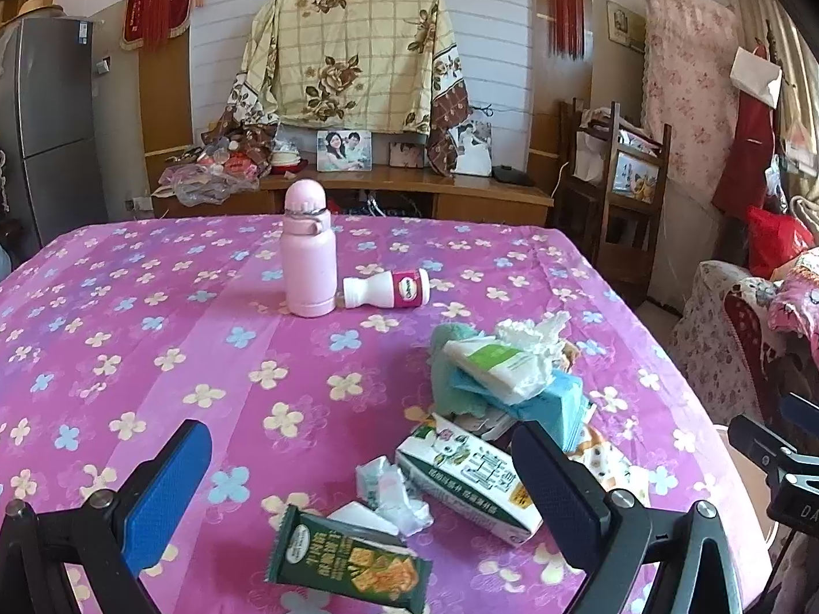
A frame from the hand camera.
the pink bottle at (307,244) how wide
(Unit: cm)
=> 6.6 centimetres
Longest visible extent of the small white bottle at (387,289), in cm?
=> 11.0 centimetres
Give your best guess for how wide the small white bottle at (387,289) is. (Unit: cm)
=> 4.7 centimetres
